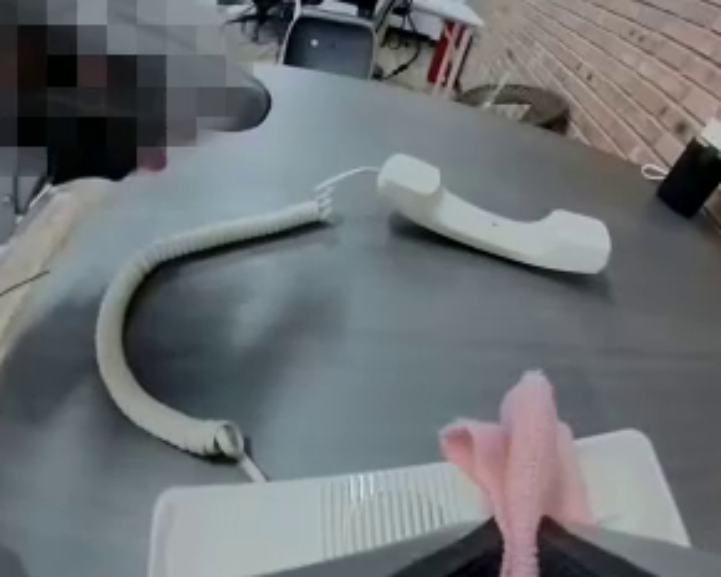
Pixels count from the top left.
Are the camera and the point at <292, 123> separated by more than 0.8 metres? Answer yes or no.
No

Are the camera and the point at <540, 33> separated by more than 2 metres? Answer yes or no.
No

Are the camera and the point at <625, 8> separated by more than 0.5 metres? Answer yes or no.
Yes

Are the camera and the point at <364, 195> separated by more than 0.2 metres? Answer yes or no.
Yes

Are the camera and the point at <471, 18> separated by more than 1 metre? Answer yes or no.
Yes

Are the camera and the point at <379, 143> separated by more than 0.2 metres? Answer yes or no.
Yes

